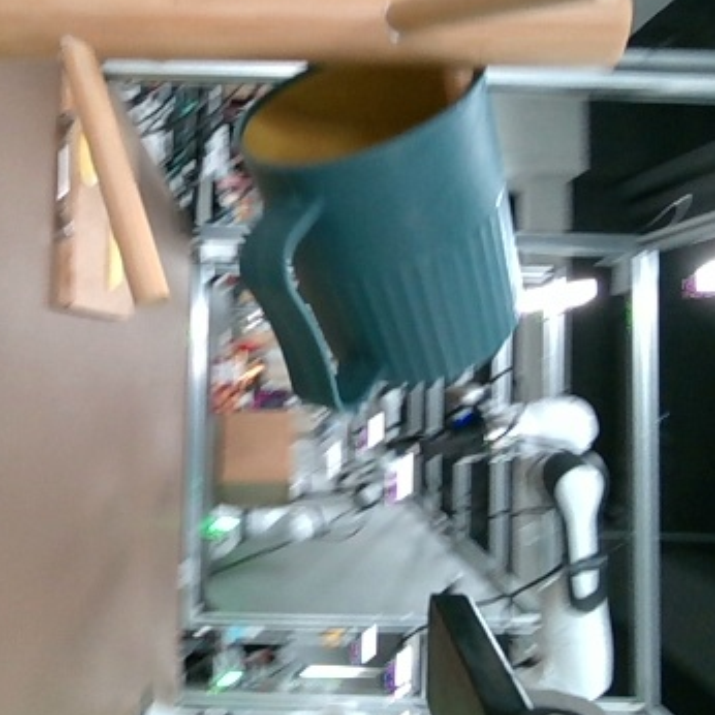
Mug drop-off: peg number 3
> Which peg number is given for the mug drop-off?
Peg number 3
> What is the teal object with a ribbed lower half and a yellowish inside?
It is a mug with a handle.
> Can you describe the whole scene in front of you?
The view is turned on its side, with a flat brownish surface on the left and a teal mug near a wooden rod at the top. Behind them is a blurry workspace with metal framing, a white robot arm, bright lights and a lot of clutter.
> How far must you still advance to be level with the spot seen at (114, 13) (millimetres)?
67 millimetres
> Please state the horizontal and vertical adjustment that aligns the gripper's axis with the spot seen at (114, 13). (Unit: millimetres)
Left: 26 millimetres, up: 137 millimetres
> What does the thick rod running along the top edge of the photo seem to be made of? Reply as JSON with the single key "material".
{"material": "wood"}
